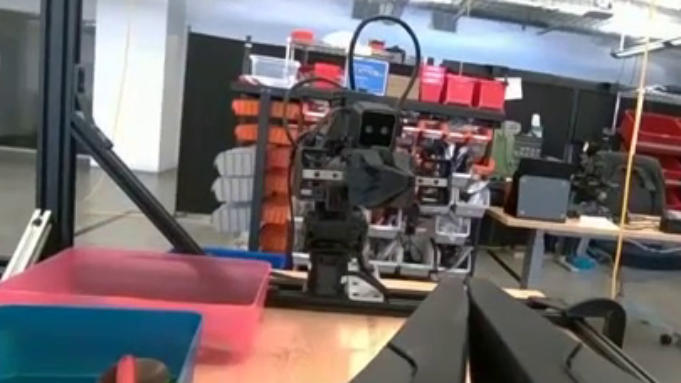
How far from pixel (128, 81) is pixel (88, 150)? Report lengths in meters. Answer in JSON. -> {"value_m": 4.84}
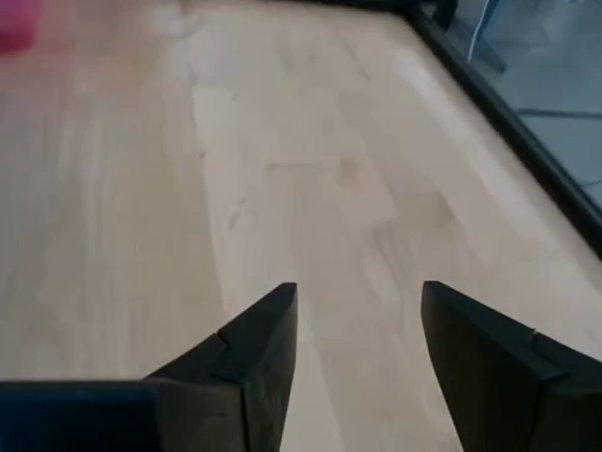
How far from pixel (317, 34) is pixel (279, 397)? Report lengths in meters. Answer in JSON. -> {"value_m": 0.47}
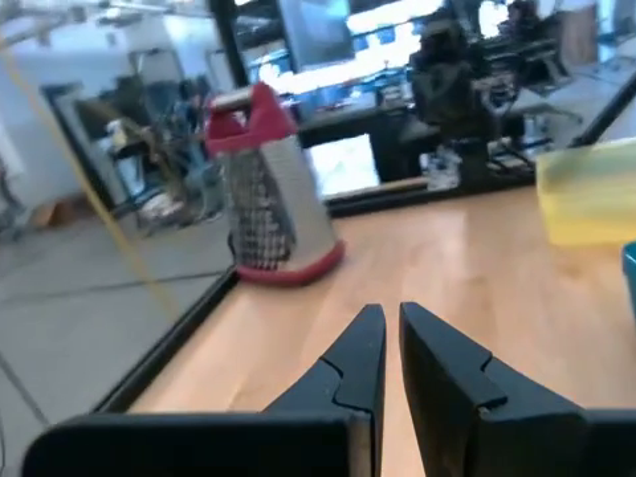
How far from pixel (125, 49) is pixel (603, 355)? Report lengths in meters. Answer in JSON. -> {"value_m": 5.23}
